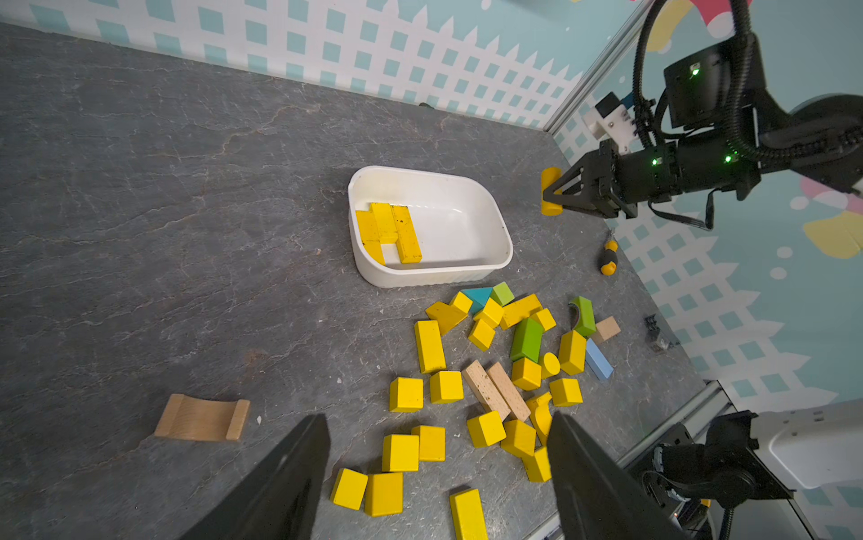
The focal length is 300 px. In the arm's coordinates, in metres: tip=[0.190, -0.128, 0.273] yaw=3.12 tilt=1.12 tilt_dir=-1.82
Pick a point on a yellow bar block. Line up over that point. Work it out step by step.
Yellow bar block: at (406, 242)
Spot straight below the gripper: (320, 467)
Error right in the picture: about 0.064 m
Error up in the picture: about 0.263 m
Picture right, in the arm's axes = (cos(yaw), sin(yaw)) = (cos(3.12), sin(3.12)) = (-1.000, 0.022)
Picture up, in the arm's axes = (-sin(yaw), cos(yaw)) = (-0.022, -1.000)
Move = error right * picture right + error up * picture up = 0.064 * (-1.000, 0.022) + 0.263 * (-0.022, -1.000) = (-0.070, -0.262) m
Goal = tip + move = (0.190, -0.128) + (-0.070, -0.262) = (0.120, -0.390) m
Length of the move = sqrt((-0.070)^2 + (-0.262)^2) = 0.271 m
Lined up to begin with (within 0.02 m)? 0.271 >= 0.02, so no
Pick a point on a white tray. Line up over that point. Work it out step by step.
White tray: at (465, 244)
Spot straight below the gripper: (320, 467)
Error right in the picture: about 0.176 m
Error up in the picture: about 0.307 m
Picture right, in the arm's axes = (cos(yaw), sin(yaw)) = (cos(3.12), sin(3.12)) = (-1.000, 0.022)
Picture up, in the arm's axes = (-sin(yaw), cos(yaw)) = (-0.022, -1.000)
Move = error right * picture right + error up * picture up = 0.176 * (-1.000, 0.022) + 0.307 * (-0.022, -1.000) = (-0.183, -0.303) m
Goal = tip + move = (0.190, -0.128) + (-0.183, -0.303) = (0.007, -0.431) m
Length of the move = sqrt((-0.183)^2 + (-0.303)^2) = 0.354 m
Lined up to begin with (within 0.02 m)? 0.354 >= 0.02, so no
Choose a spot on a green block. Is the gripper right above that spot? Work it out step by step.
Green block: at (528, 330)
Spot straight below the gripper: (320, 467)
Error right in the picture: about 0.262 m
Error up in the picture: about 0.167 m
Picture right, in the arm's axes = (cos(yaw), sin(yaw)) = (cos(3.12), sin(3.12)) = (-1.000, 0.022)
Picture up, in the arm's axes = (-sin(yaw), cos(yaw)) = (-0.022, -1.000)
Move = error right * picture right + error up * picture up = 0.262 * (-1.000, 0.022) + 0.167 * (-0.022, -1.000) = (-0.266, -0.161) m
Goal = tip + move = (0.190, -0.128) + (-0.266, -0.161) = (-0.076, -0.289) m
Length of the move = sqrt((-0.266)^2 + (-0.161)^2) = 0.311 m
Lined up (within 0.02 m)? 0.311 >= 0.02, so no
